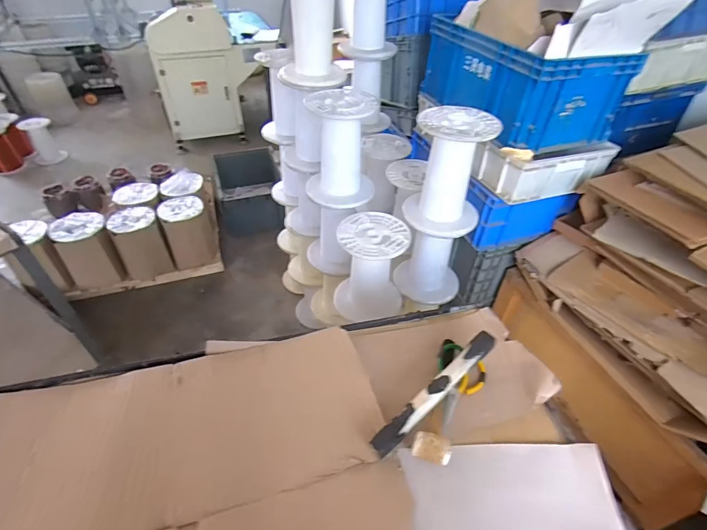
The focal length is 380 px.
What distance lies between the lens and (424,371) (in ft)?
2.73

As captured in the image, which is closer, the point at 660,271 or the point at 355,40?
the point at 660,271

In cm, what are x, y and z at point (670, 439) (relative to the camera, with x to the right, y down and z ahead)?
(89.4, 49.4, 107.7)

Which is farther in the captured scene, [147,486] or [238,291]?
[238,291]

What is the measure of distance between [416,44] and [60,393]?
1633mm

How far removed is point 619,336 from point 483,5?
109.0 cm

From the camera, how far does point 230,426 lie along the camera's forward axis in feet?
2.35

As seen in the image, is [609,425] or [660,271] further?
[609,425]

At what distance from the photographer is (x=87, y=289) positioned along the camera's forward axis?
1782 mm

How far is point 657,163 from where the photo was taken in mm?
1130

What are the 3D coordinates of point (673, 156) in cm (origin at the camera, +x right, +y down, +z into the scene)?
(92.7, -31.3, 110.4)

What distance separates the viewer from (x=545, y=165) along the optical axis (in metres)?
1.15

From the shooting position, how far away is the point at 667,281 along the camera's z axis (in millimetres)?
1047

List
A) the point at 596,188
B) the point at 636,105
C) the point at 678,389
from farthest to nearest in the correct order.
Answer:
the point at 636,105
the point at 596,188
the point at 678,389

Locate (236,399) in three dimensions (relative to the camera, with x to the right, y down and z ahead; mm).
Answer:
(-229, 263, 744)

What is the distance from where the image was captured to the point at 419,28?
62.07 inches

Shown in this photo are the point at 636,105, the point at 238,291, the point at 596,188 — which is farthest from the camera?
the point at 238,291

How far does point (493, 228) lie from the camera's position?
4.509 ft

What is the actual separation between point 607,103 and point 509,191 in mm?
388

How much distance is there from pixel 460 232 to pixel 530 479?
0.64 metres

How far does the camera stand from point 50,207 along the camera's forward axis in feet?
6.91

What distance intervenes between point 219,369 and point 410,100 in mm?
1367

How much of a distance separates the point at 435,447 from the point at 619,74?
1.17 meters
